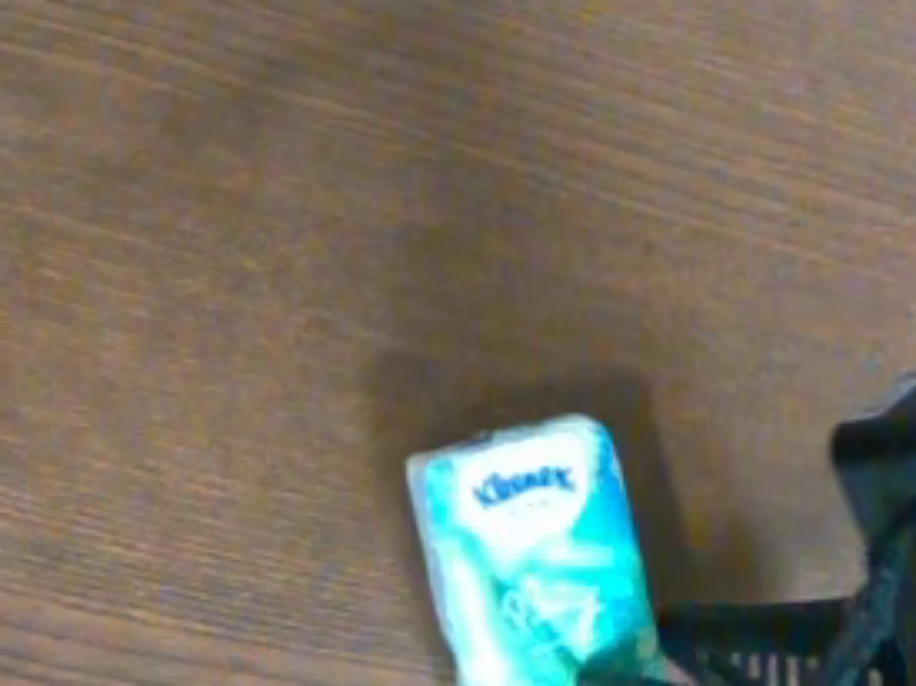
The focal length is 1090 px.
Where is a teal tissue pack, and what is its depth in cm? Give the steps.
Pixel: (517, 497)
Edge pixels: (438, 606), (640, 563)
Size in the image = √((640 − 438)² + (606 − 563)²) = 207 px
Real size ≈ 5.4 cm
Depth = focal length × real size ÷ size in the image = 1090 × 5.4 ÷ 207 = 28.4 cm
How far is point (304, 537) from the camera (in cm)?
29.7
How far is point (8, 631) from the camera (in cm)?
28.3
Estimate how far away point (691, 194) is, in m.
0.332
